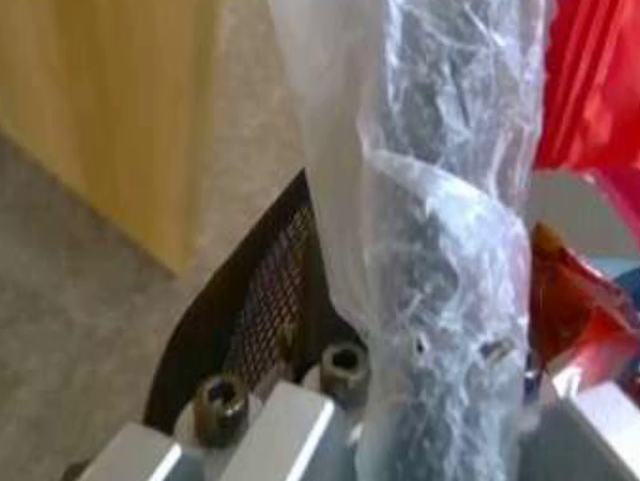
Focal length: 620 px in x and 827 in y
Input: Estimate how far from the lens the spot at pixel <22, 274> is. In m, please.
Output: I'd estimate 0.459 m.
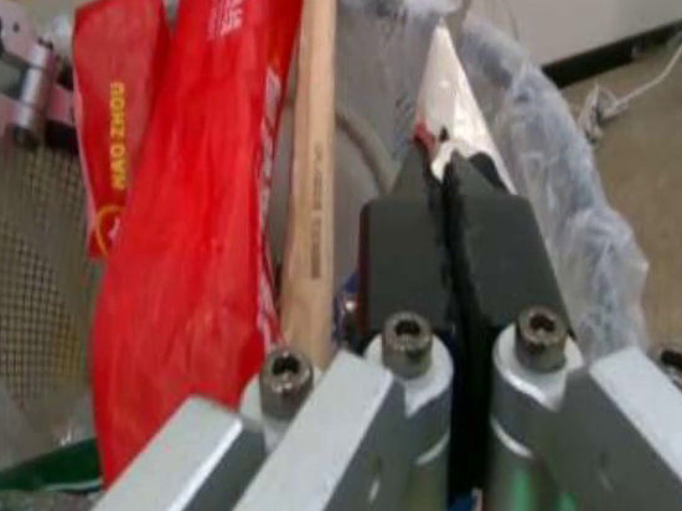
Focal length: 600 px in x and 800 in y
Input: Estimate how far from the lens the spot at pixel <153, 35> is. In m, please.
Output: I'd estimate 0.176 m.
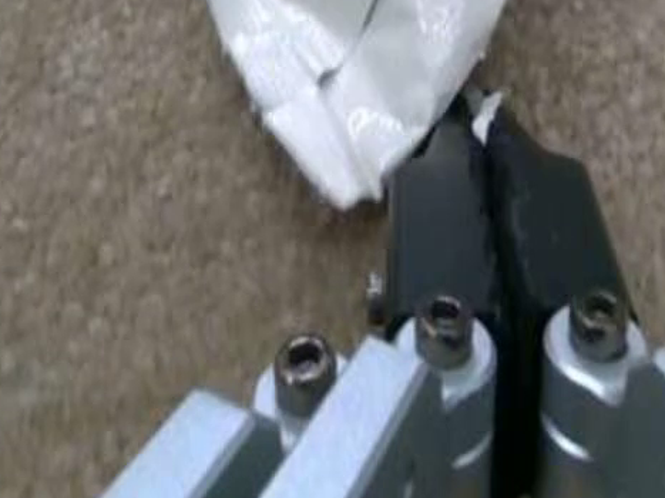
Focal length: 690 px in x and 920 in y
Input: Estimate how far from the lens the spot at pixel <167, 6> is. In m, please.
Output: I'd estimate 0.142 m.
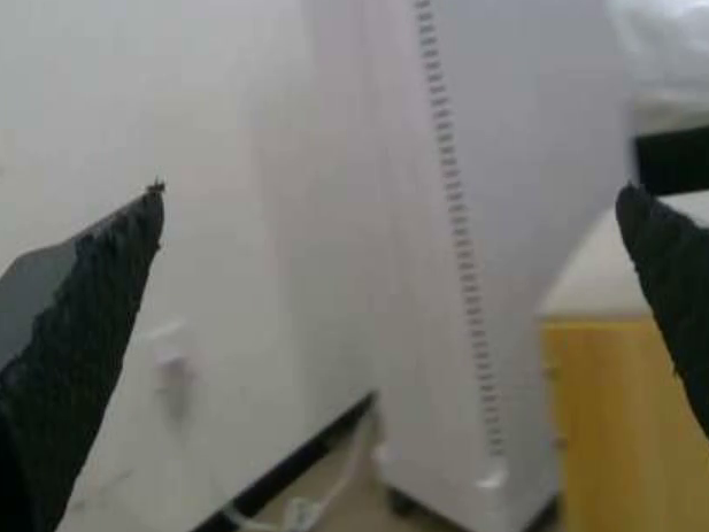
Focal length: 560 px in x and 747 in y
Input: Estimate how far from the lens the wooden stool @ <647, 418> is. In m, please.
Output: I'd estimate 0.548 m.
